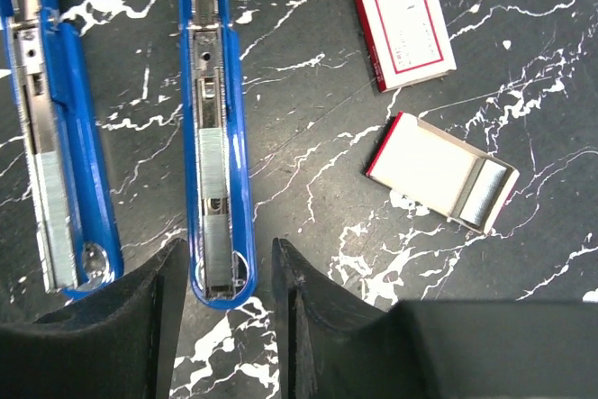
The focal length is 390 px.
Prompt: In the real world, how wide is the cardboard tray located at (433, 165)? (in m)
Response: For the cardboard tray located at (433, 165), the width is 0.042 m.

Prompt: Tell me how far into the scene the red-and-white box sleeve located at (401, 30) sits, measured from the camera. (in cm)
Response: The camera sees the red-and-white box sleeve located at (401, 30) at a depth of 20.5 cm.

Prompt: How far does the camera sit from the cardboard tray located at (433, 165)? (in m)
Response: Seen from the camera, the cardboard tray located at (433, 165) lies at a depth of 0.216 m.

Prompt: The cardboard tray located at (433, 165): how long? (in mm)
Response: Taking its longest dimension, the cardboard tray located at (433, 165) measures about 73 mm.

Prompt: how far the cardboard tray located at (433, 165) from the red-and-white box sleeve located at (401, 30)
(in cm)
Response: The real-world distance between the cardboard tray located at (433, 165) and the red-and-white box sleeve located at (401, 30) is approximately 7.5 cm.

